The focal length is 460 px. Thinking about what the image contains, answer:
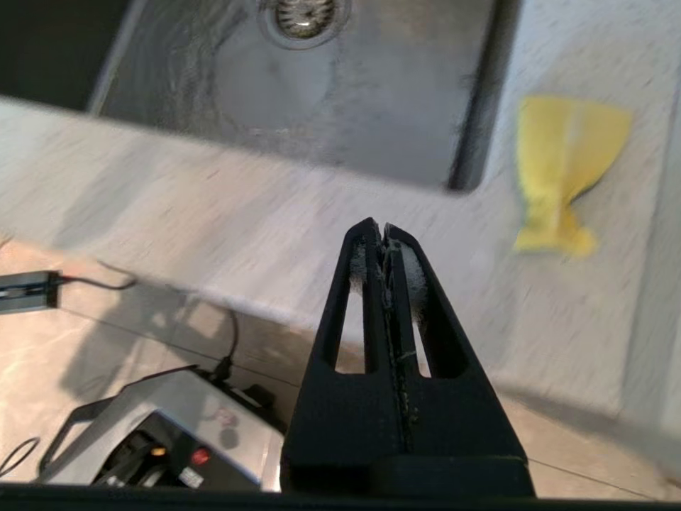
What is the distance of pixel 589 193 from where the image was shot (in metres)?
0.293

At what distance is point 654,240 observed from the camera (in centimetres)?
27.8

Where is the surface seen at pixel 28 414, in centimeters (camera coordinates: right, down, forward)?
(-85.5, 43.5, 122.5)

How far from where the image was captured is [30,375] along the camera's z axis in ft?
4.110

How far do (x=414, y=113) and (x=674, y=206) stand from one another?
303mm

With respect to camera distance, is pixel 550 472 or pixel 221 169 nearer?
pixel 221 169

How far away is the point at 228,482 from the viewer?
88.0 centimetres

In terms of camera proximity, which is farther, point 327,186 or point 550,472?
point 550,472

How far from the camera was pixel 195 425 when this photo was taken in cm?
90.8

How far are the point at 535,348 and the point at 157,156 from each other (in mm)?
277

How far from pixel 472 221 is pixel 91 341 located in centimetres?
127.4

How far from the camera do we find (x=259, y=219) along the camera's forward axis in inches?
11.81

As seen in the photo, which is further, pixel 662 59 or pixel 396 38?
pixel 396 38

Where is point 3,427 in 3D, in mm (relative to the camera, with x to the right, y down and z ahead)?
(-922, 470, 1221)

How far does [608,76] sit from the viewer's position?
31.2cm

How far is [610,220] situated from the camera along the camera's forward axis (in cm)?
28.6

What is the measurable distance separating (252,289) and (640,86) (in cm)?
29.3

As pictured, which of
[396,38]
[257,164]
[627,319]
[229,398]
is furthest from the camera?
[229,398]

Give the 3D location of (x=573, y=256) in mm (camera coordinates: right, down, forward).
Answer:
(141, 1, 276)

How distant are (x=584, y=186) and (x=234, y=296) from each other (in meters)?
0.232

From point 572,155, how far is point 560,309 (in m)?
0.099

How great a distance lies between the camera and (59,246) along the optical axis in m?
0.314

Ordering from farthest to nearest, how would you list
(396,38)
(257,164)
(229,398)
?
(229,398), (396,38), (257,164)
